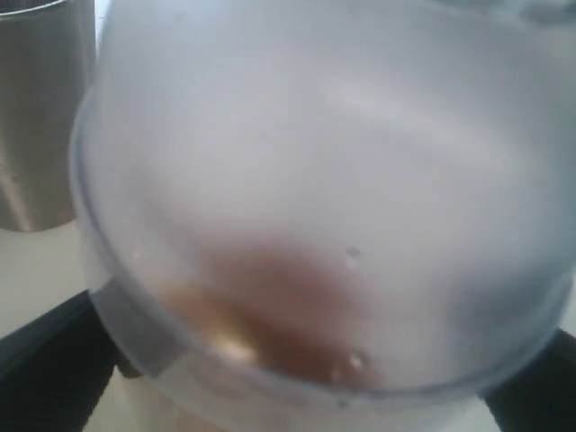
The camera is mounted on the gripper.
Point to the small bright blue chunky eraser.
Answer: Small bright blue chunky eraser not visible
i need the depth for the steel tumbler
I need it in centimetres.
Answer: 17.1
